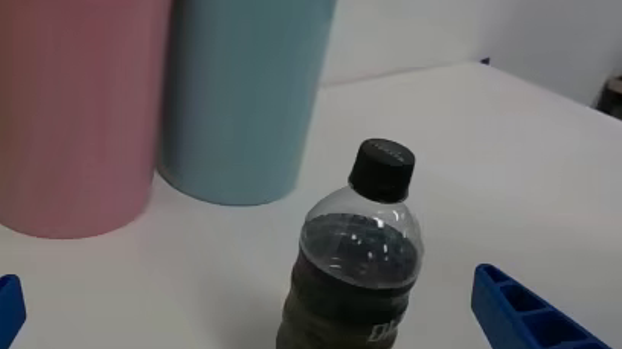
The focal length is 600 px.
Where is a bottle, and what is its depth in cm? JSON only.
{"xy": [348, 313], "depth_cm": 31.9}
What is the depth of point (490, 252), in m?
0.562
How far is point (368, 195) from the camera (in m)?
0.309
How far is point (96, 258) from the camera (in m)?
0.481
